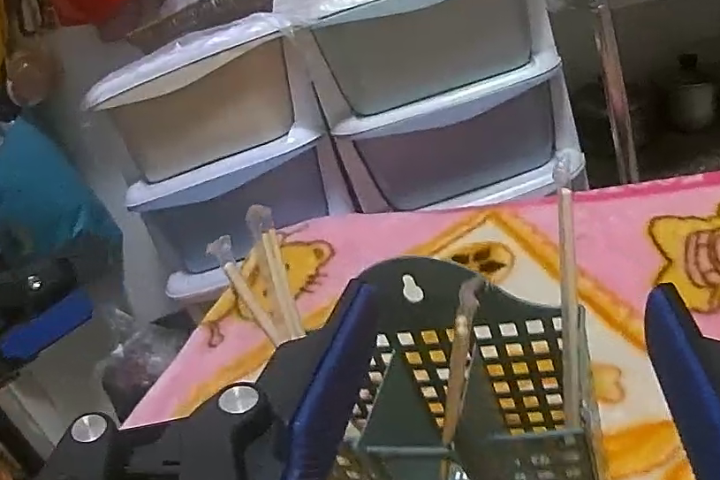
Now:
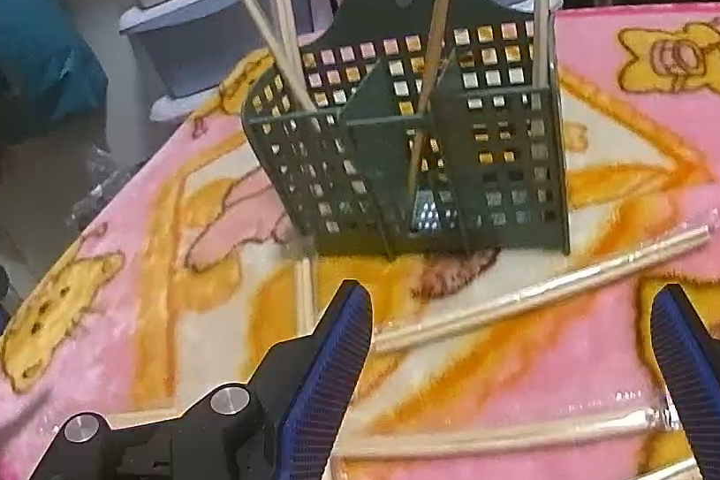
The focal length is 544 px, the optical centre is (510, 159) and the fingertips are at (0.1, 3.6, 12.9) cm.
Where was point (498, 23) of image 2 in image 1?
[523, 320]
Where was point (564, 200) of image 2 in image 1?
out of view
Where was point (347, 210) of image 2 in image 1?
out of view
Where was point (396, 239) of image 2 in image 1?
out of view
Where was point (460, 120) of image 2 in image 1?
[489, 451]
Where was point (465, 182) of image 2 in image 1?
out of view
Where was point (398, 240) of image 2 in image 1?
out of view
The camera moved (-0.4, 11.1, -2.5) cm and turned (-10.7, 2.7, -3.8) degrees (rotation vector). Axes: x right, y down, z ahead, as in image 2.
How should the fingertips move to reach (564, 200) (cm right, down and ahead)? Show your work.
Match in image 1: out of view, so can't triangulate
Depth ≈ 29.1 cm
Right of the camera = (x − centre x) × depth / focal length = (564 − 510) × 29.1 / 544 = 2.9 cm
Down from the camera = (y − centre y) × depth / focal length = (200 − 159) × 29.1 / 544 = 2.2 cm
Offset = (right, down, depth) − fingertips = (2.9, 2.2, 29.1) − (0.1, 3.6, 12.9) = (2.8, -1.4, 16.2) cm
Between the fingers? no
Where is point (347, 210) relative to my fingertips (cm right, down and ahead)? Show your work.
Match in image 1: out of view, so can't triangulate
Depth ≈ 31.3 cm
Right of the camera ≈ -9.7 cm
Down from the camera ≈ 3.1 cm
Offset = (right, down, depth) − fingertips = (-9.7, 3.1, 31.3) − (0.1, 3.6, 12.9) = (-9.8, -0.5, 18.4) cm
Between the fingers? no
